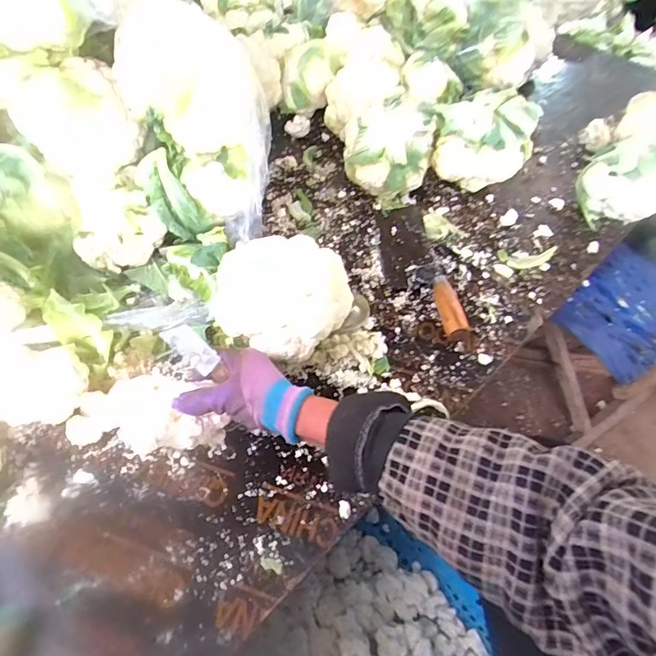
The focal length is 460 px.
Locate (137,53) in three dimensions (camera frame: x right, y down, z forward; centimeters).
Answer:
(-23.1, -33.3, 55.4)

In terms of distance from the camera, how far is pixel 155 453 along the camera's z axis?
0.523 metres

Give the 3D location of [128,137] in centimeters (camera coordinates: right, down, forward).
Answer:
(-27.9, -26.6, 63.9)

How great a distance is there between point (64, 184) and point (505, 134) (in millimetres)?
697

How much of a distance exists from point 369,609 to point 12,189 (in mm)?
802

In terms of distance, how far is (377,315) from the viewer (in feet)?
2.146

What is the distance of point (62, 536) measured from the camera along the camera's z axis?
46.4 cm

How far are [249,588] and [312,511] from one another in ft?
0.315

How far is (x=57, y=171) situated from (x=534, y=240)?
2.510ft

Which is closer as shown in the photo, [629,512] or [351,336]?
[629,512]

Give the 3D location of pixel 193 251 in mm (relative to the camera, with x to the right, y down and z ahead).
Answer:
(-188, -107, 638)

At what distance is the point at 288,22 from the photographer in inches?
39.33

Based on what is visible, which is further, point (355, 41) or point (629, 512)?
point (355, 41)

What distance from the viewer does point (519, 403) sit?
1.066 meters

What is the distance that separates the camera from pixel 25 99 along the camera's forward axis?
0.575 metres

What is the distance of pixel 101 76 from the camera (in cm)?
59.3

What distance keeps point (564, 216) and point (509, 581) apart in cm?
74.1

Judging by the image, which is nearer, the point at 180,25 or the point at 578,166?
the point at 180,25

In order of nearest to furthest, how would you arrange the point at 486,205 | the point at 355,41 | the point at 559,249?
the point at 559,249
the point at 486,205
the point at 355,41

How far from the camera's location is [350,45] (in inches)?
38.13

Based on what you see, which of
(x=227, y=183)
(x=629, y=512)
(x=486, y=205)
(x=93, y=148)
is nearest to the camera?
(x=629, y=512)

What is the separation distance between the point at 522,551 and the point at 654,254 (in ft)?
4.420

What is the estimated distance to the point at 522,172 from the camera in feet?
3.100
